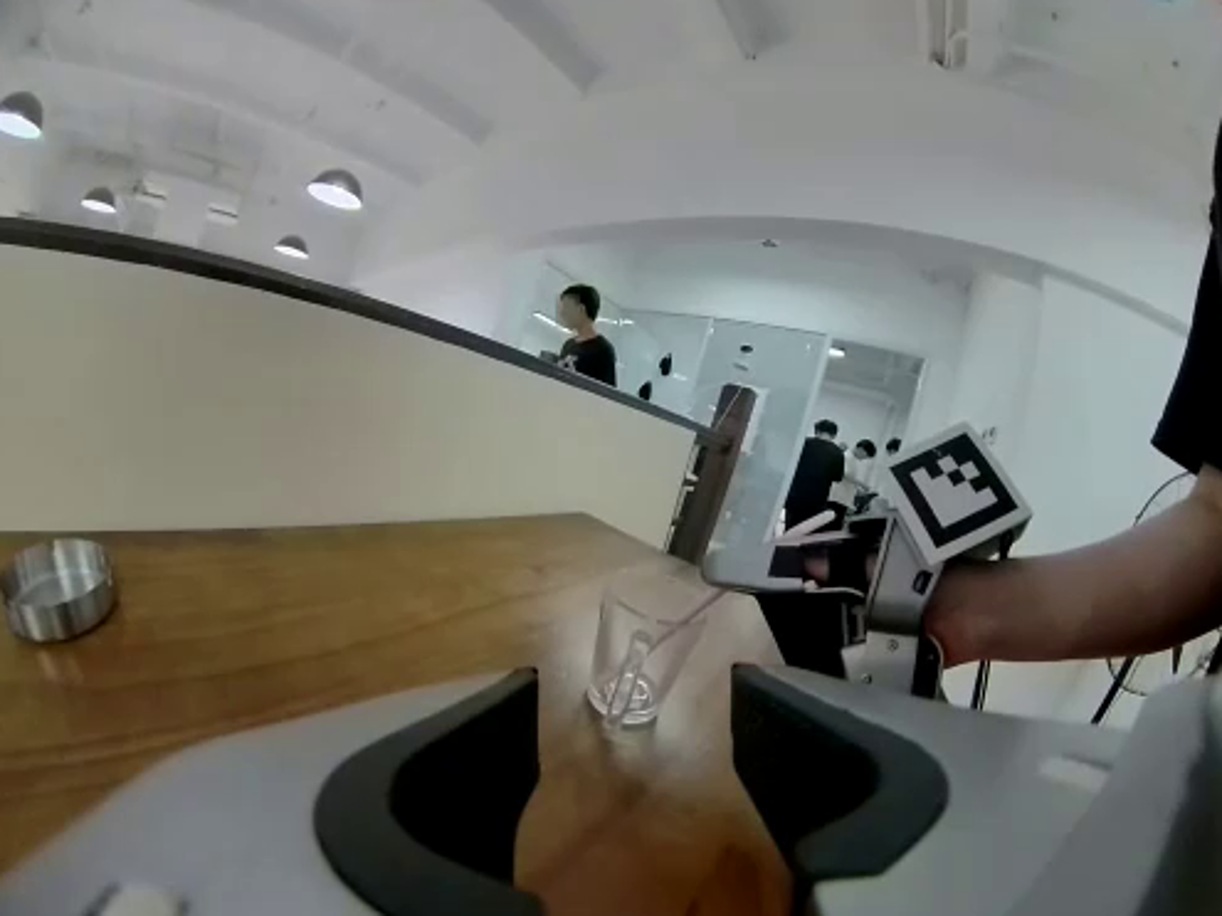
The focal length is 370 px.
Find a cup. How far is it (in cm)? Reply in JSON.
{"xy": [648, 630], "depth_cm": 22.3}
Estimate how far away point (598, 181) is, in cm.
204.6
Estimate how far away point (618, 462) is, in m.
0.874
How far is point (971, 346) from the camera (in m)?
2.179
